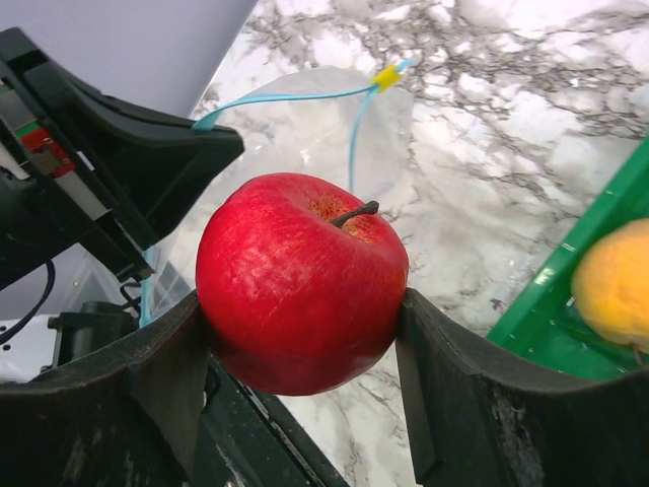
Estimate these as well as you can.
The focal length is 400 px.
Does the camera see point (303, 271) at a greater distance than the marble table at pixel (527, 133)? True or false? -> false
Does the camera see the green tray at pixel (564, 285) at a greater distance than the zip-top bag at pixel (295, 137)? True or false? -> false
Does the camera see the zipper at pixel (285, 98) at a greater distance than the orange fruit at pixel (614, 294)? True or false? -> true
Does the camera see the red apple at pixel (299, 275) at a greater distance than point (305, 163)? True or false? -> false
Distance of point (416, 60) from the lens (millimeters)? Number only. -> 417
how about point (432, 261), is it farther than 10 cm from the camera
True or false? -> true
